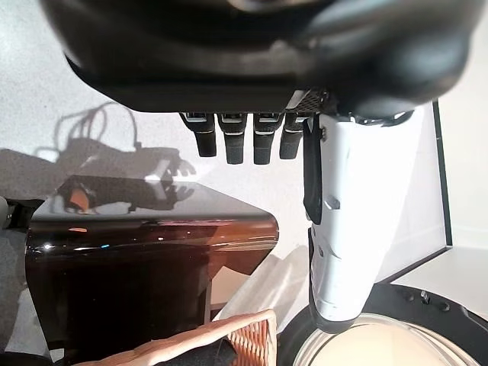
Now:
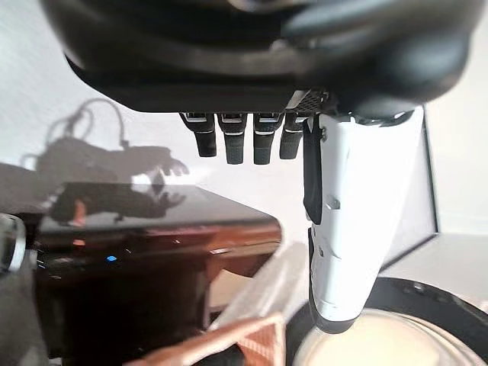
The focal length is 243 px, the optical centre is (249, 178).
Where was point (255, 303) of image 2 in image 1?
[257, 305]
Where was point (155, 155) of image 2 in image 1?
[164, 155]
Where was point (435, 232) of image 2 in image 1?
[447, 245]
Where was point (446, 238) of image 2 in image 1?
[458, 251]
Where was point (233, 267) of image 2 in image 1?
[233, 263]
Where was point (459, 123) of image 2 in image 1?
[473, 133]
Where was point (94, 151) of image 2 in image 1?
[106, 149]
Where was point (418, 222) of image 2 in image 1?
[430, 234]
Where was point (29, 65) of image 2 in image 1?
[49, 65]
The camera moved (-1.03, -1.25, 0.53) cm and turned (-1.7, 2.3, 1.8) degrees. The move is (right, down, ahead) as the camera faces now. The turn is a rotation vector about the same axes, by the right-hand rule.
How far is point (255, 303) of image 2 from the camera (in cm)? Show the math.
In image 1: (257, 305)
Lens distortion: small
With the camera's turn undone = (257, 305) rotated by (1.7, -2.3, -1.8) degrees = (251, 296)
Disparity in y = 296 - 303 = -7 px, too small to triangulate
Depth by eye ≈ 75.8 cm
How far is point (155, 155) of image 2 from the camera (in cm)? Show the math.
In image 1: (164, 155)
Lens distortion: small
With the camera's turn undone = (164, 155) rotated by (1.7, -2.3, -1.8) degrees = (152, 150)
Disparity in y = 150 - 155 = -5 px, too small to triangulate
Depth by eye ≈ 61.6 cm
